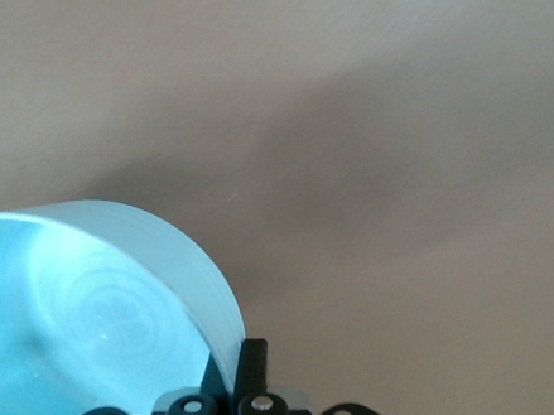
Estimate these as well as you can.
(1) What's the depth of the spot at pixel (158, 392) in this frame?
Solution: Approx. 7.5 inches
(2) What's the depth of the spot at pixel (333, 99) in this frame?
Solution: Approx. 11.4 inches
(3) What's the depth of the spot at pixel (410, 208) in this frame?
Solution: Approx. 12.0 inches
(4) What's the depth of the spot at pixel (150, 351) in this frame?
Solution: Approx. 7.3 inches
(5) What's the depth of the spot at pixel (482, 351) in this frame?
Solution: Approx. 13.1 inches
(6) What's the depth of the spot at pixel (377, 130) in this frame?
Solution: Approx. 11.5 inches
